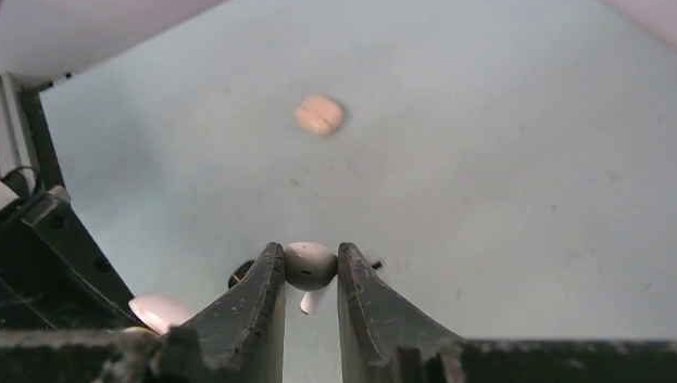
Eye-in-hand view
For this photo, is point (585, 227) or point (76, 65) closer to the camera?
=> point (585, 227)
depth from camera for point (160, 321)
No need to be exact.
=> 9 in
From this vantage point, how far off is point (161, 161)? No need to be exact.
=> 22 in
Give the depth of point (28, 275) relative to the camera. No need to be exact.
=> 9 in
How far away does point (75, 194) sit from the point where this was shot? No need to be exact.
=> 22 in
